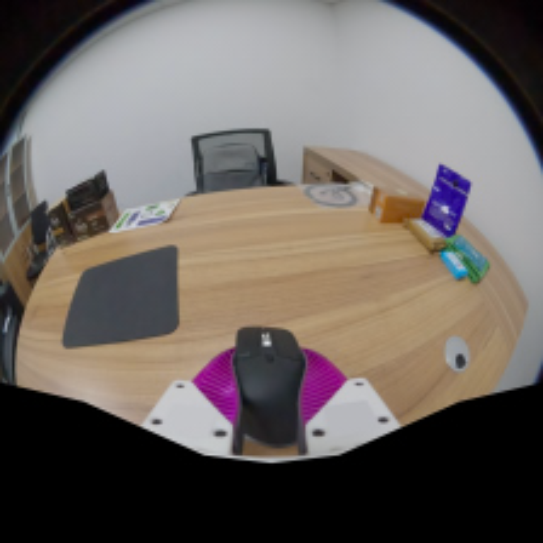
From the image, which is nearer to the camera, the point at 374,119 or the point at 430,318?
the point at 430,318

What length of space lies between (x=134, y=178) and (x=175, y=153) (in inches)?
16.98

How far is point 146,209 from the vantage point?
0.536 meters

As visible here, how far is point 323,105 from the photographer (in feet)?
4.326

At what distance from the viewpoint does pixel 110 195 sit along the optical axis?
17.80 inches

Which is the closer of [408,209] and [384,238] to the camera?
[384,238]

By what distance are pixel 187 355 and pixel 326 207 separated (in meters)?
0.464

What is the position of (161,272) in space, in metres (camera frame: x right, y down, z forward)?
(-0.193, 0.004, 0.336)

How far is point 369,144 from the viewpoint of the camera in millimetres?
1197

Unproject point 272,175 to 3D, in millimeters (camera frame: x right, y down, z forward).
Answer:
(4, -490, 1021)

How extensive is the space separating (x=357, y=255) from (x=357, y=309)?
129 mm

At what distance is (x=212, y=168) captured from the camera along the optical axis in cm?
86.7

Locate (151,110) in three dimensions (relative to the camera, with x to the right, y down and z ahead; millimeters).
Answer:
(-941, -1254, 1063)

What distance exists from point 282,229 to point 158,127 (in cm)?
157.6

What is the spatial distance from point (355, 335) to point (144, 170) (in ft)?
6.178

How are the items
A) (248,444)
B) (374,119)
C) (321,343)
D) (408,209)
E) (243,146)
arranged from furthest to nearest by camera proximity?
(374,119)
(243,146)
(408,209)
(321,343)
(248,444)

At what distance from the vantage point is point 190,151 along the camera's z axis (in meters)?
1.411

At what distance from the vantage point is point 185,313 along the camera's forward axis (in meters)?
0.278

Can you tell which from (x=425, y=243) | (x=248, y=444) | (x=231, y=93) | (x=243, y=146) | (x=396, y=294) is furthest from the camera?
(x=231, y=93)

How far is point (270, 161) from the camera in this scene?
0.995 meters

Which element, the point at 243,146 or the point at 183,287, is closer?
the point at 183,287

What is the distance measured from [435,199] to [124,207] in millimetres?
2157

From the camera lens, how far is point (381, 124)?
997 mm
